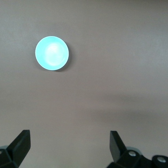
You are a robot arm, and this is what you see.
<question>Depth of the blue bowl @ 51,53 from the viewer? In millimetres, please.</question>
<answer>521 mm.</answer>
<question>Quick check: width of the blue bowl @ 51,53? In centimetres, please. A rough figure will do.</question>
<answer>Close to 12 cm.</answer>
